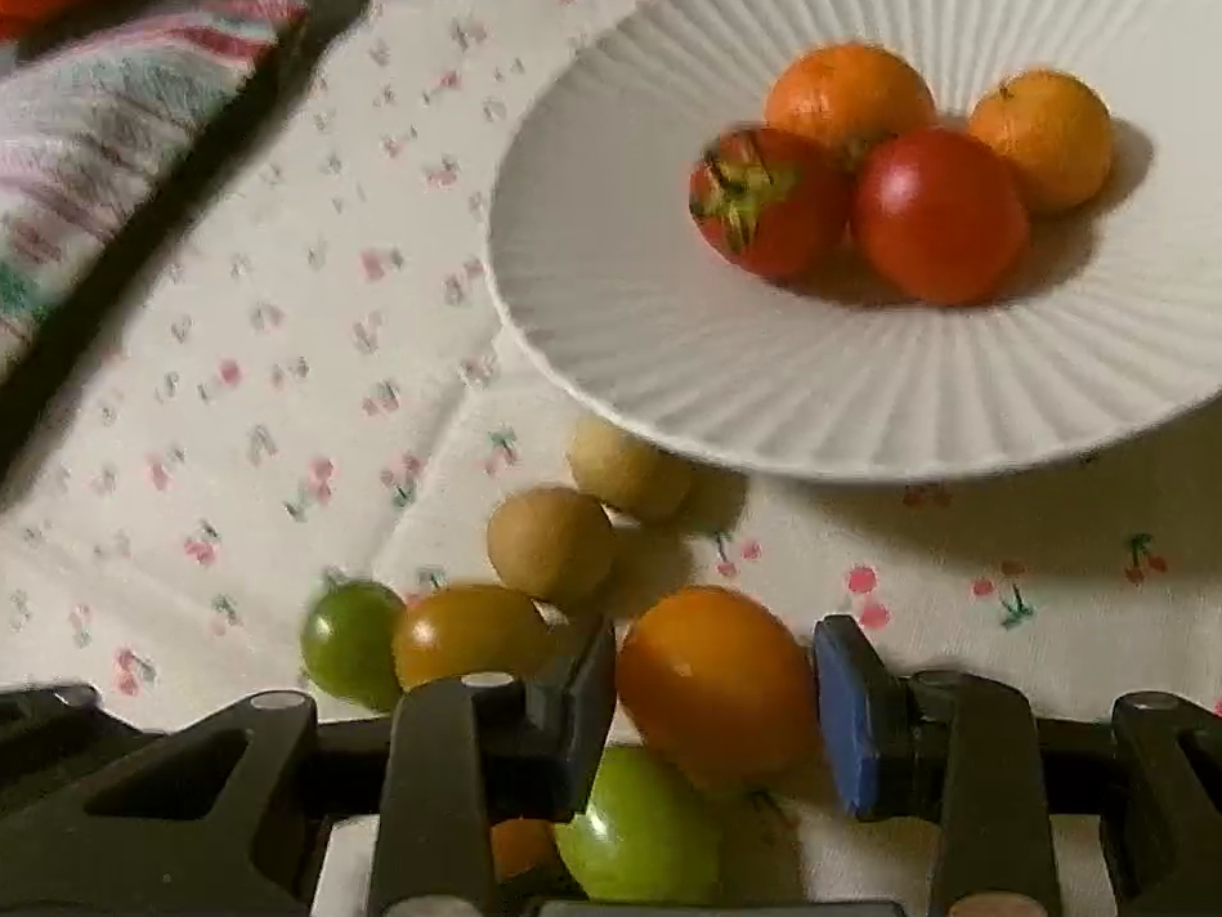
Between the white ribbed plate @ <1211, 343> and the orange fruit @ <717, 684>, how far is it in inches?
4.1 in
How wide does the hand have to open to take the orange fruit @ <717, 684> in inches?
1.1 in
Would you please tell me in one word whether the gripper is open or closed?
Open
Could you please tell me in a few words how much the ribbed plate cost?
Sorry, I can't tell.
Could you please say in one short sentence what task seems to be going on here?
The gripper seems to be picking up small round fruits or vegetables, perhaps to put them on the plate.
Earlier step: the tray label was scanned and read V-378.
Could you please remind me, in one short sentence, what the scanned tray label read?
The scanned tray label read V-378.
